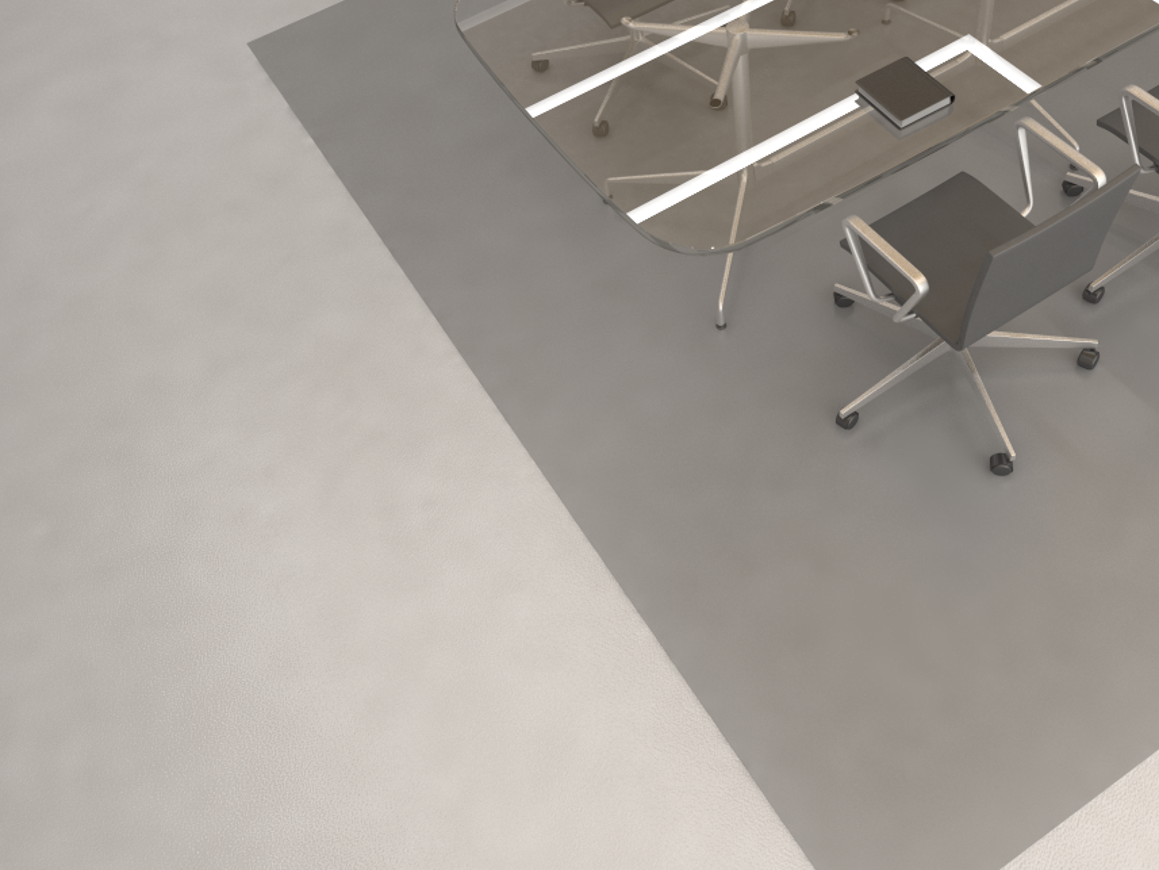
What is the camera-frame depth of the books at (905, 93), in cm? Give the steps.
Edges: (856, 80), (953, 101)
Actual span parallel to the image plane: about 24.1 cm
Span in pixels = sqrt((953 - 856)^2 + (101 - 80)^2) = 99 px
Focal length: about 1200 px
Distance = focal length * actual span / span in pixels = 1200 * 24.1 / 99 = 292.1 cm
